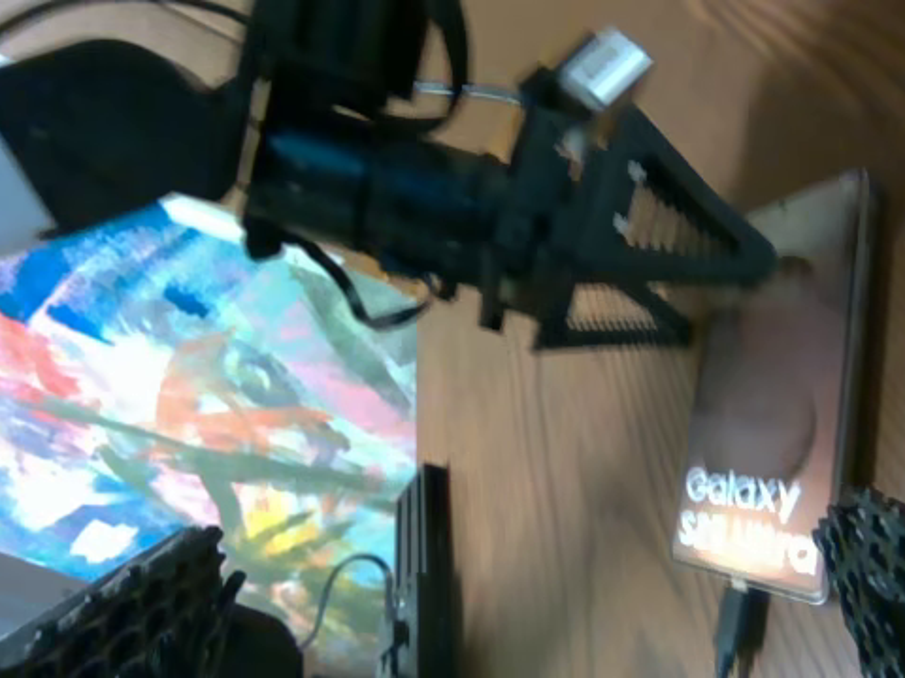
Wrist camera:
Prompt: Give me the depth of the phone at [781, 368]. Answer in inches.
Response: About 9.1 inches.

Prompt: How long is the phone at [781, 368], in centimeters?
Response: About 15.6 centimeters.

